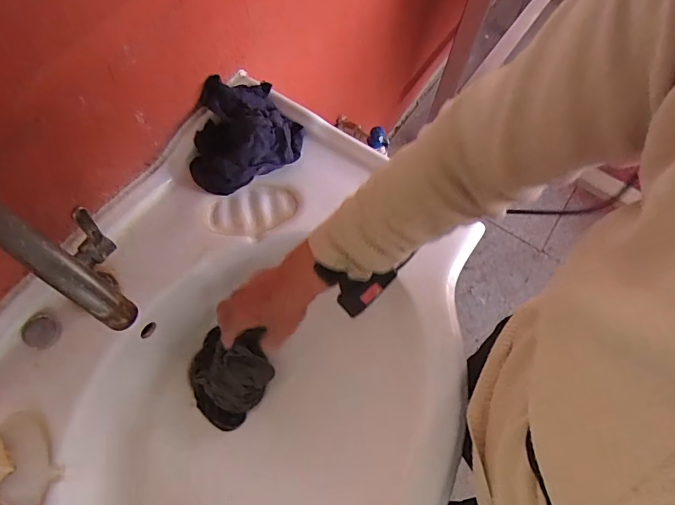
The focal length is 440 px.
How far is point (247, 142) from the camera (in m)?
0.545
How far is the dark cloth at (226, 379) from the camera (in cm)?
58.4
